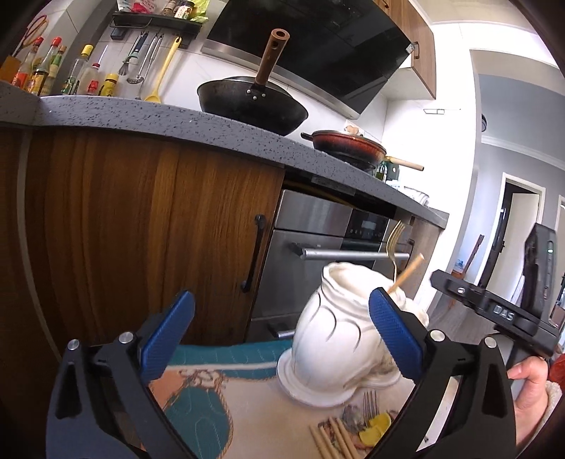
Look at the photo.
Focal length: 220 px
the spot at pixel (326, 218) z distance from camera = 46.1 cm
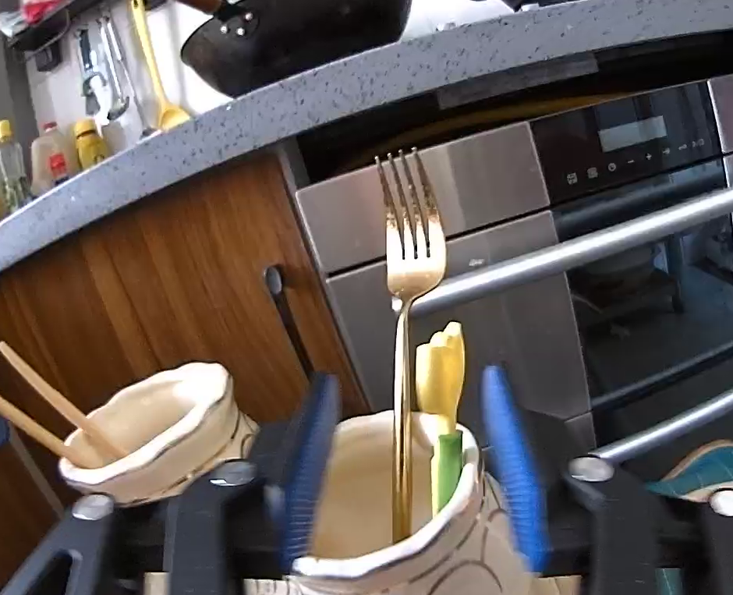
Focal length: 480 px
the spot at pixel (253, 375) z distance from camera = 43.0 cm
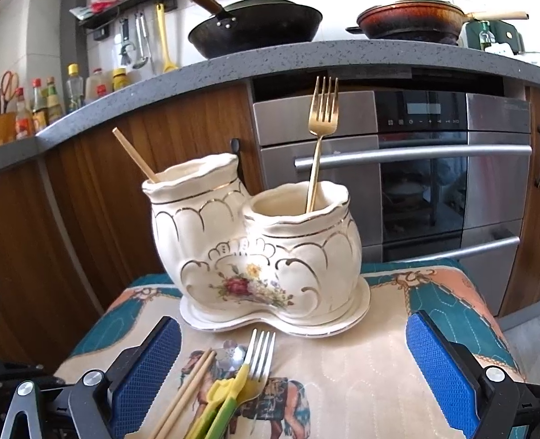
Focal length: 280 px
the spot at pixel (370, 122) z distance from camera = 42.7 cm
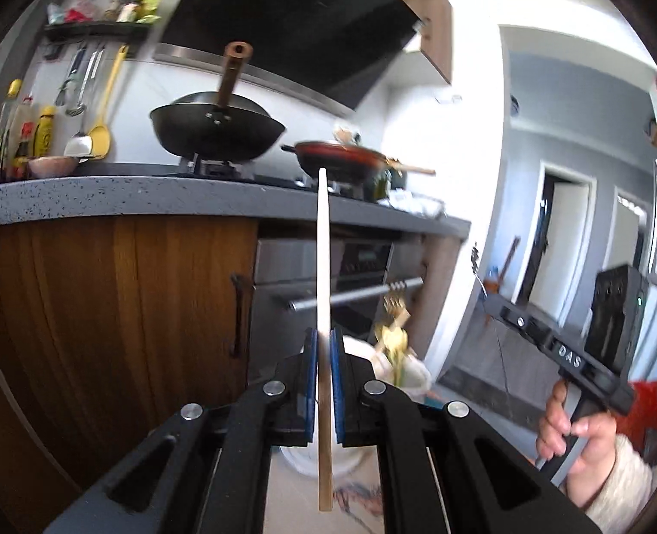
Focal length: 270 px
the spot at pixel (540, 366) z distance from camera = 151.1 cm
